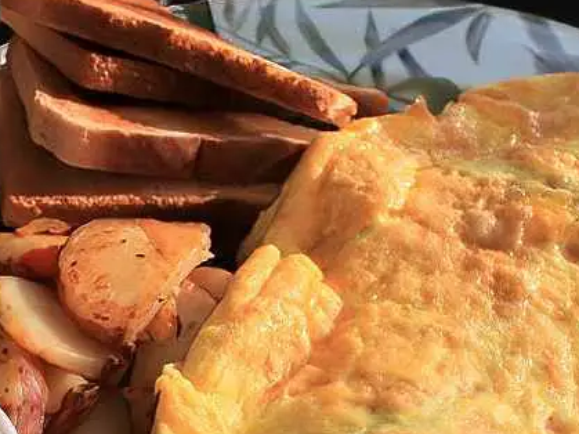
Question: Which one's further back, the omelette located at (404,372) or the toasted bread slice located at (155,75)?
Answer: toasted bread slice

